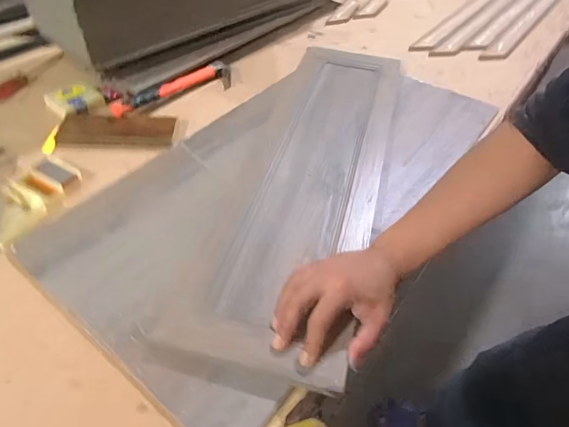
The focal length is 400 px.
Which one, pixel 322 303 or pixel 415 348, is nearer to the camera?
pixel 322 303

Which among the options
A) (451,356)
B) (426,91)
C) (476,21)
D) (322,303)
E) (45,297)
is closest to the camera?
(322,303)

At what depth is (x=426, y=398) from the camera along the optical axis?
1.108m

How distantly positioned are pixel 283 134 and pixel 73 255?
0.353 m

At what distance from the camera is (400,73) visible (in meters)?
0.794

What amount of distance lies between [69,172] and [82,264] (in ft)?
0.540

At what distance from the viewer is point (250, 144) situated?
24.90 inches

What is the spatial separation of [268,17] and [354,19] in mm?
231

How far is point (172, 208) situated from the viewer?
0.531 metres

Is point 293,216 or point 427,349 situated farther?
point 427,349

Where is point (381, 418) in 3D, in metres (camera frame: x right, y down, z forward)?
(0.265, 0.561, 1.092)

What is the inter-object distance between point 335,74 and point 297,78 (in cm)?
8.2

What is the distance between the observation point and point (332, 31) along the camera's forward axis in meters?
0.937

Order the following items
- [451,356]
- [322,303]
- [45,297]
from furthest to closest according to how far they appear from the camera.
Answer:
[451,356] → [45,297] → [322,303]

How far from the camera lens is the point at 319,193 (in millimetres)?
558

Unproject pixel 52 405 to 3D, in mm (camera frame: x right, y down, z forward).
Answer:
(-214, 177, 369)

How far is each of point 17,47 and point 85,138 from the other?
0.374 m

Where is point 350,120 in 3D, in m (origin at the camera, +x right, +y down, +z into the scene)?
(0.112, -0.158, 0.681)

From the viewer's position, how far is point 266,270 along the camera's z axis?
1.536ft

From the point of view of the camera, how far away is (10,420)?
360 millimetres

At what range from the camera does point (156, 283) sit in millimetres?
448

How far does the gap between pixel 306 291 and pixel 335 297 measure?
0.028m

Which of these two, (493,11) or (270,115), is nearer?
(270,115)
